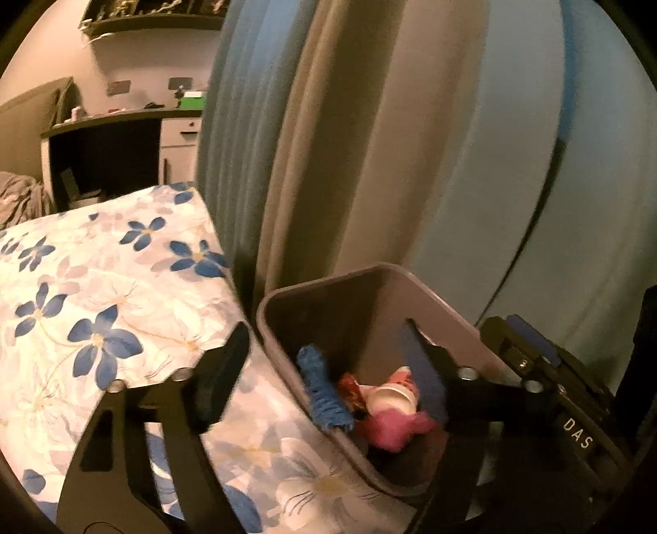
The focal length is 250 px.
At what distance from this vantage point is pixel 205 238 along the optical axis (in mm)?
369

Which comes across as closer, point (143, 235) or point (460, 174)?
point (460, 174)

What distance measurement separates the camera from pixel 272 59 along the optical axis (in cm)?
38.2

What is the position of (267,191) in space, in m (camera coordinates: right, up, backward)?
(-0.118, 0.141, -0.483)

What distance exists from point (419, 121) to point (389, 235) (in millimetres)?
167

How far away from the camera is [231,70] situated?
2.033 ft

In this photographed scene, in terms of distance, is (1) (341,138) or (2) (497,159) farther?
(1) (341,138)

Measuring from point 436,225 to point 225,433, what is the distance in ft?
1.072

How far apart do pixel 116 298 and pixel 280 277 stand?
0.959ft

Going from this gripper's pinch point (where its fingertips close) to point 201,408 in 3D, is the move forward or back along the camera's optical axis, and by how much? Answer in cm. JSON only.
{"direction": "back", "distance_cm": 6.7}

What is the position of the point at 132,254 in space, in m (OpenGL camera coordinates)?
(-0.280, 0.011, -0.285)

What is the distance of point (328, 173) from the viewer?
14.21 inches

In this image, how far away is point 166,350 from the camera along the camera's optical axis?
0.195 metres

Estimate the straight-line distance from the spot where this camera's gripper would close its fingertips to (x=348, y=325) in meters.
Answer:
0.233

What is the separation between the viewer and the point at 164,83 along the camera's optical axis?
1.083 m

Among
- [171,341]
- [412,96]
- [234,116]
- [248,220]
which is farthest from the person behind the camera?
[234,116]

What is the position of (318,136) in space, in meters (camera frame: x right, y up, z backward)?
(-0.010, 0.178, -0.327)

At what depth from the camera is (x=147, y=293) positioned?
0.792 feet

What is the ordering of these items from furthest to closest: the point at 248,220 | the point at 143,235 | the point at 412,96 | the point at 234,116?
the point at 234,116 > the point at 248,220 > the point at 143,235 > the point at 412,96

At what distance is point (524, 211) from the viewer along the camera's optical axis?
206mm

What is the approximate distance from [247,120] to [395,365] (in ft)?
1.991

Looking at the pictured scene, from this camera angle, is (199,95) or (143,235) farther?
(199,95)

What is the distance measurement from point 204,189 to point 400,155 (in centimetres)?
92.7

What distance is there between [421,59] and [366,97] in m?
0.101

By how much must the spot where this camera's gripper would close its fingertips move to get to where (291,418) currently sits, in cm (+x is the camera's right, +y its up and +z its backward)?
(-2.8, -9.2, -4.3)

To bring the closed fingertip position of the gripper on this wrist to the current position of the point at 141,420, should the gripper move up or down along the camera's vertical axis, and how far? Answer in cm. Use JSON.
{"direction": "down", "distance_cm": 1.9}

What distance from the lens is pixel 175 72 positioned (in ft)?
3.544
